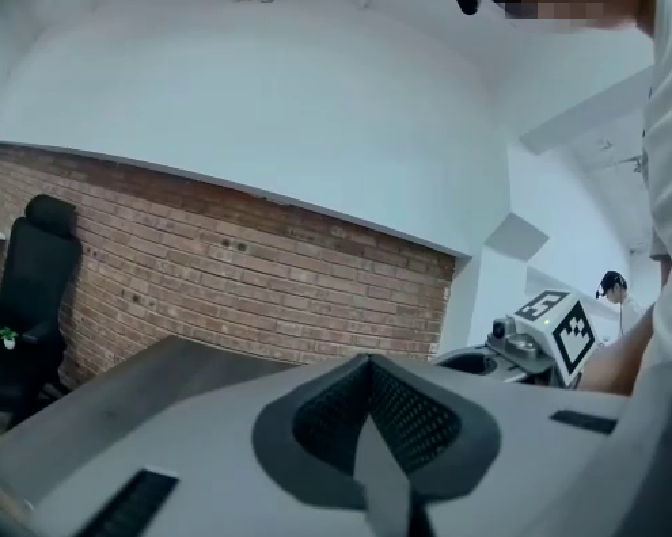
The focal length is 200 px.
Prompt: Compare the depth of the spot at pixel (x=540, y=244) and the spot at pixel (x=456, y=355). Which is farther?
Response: spot at pixel (x=540, y=244)

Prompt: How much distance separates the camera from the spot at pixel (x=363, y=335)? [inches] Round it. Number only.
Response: 37

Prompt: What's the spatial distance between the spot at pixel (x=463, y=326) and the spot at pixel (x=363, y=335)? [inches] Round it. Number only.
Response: 19

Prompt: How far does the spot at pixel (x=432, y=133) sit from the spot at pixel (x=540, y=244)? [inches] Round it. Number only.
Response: 34

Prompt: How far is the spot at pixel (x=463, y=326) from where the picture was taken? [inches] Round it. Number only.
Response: 34

